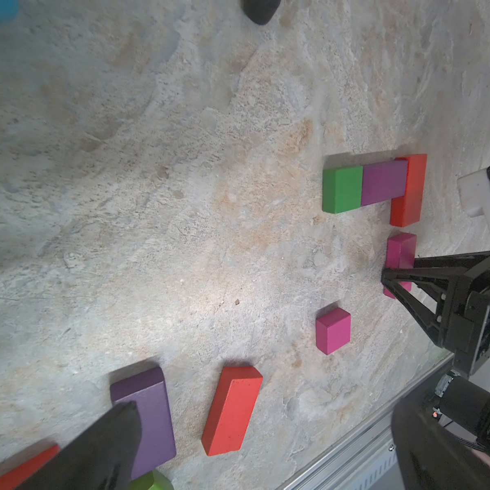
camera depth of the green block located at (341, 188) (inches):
7.9
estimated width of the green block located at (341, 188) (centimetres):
3.1
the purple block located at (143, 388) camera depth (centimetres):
15.8
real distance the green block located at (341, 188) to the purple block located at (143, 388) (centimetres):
17.8
